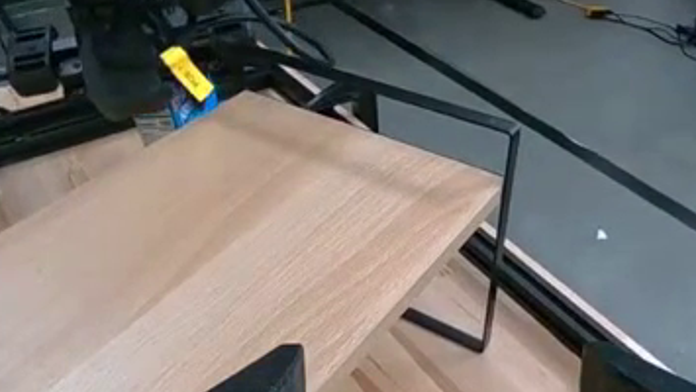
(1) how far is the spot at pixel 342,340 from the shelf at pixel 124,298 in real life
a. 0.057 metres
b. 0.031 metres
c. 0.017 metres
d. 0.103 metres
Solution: d.
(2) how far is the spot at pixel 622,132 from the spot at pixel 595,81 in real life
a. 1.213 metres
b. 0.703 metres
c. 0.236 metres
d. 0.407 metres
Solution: d.
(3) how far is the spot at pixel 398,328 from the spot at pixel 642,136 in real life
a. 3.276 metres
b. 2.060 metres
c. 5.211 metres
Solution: b.
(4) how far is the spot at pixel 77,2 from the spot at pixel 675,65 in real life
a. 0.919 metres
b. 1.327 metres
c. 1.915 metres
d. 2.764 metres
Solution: d.
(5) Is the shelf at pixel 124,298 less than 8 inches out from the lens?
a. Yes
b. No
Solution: b.
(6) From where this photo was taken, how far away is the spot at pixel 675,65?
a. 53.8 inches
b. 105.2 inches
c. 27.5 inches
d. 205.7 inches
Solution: b.
